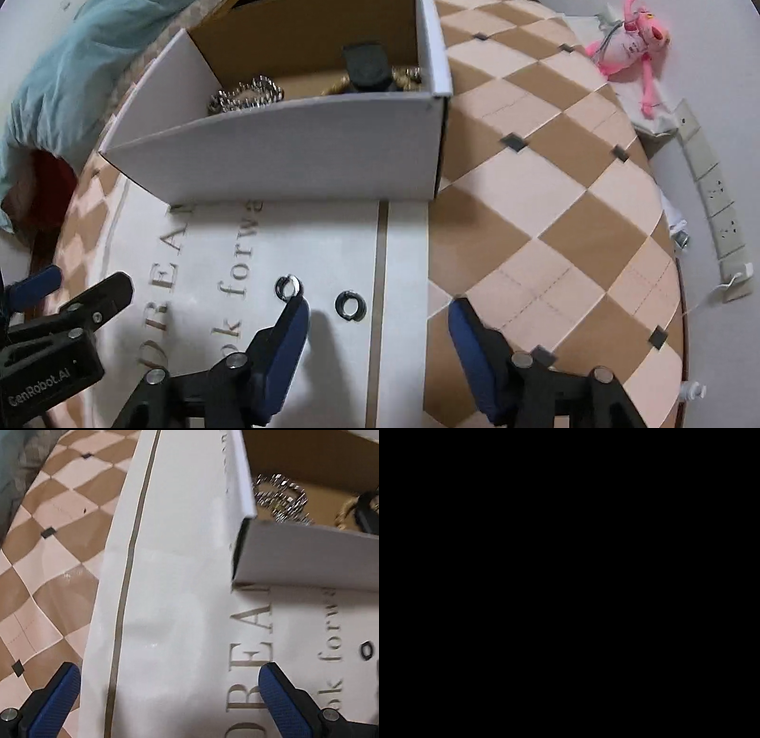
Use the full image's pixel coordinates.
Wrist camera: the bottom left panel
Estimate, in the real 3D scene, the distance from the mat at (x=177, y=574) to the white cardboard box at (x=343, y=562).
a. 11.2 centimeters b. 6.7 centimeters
a
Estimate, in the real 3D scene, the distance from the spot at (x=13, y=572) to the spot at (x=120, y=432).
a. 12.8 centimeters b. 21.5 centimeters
b
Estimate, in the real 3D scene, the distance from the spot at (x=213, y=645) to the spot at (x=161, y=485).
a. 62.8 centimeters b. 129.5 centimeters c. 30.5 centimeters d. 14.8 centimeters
d
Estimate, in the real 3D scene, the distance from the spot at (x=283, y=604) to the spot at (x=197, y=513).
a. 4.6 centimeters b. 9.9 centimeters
b
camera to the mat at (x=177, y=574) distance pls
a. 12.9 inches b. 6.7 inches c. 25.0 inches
b
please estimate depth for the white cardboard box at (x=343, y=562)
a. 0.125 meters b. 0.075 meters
a
